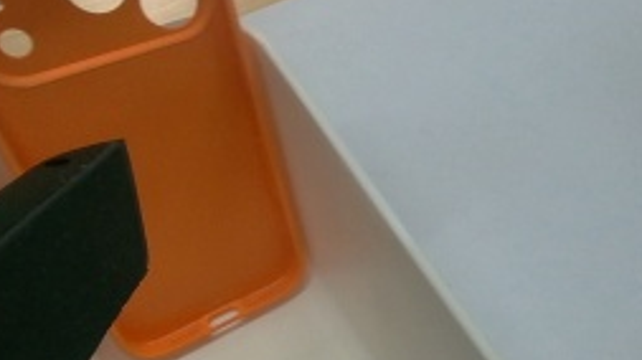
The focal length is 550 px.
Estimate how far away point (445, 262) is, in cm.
24.8
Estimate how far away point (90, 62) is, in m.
0.157
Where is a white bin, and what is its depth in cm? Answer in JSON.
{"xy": [376, 285], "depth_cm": 17.4}
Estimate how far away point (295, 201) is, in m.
0.207
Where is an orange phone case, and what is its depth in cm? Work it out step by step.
Location: (128, 120)
Edges: (2, 154), (237, 23)
Size in the image = sqrt((237 - 2)**2 + (154 - 23)**2) = 269 px
Physical size ~ 7.5 cm
Distance from the camera = focal length * physical size / size in the image = 550 * 7.5 / 269 = 15.3 cm
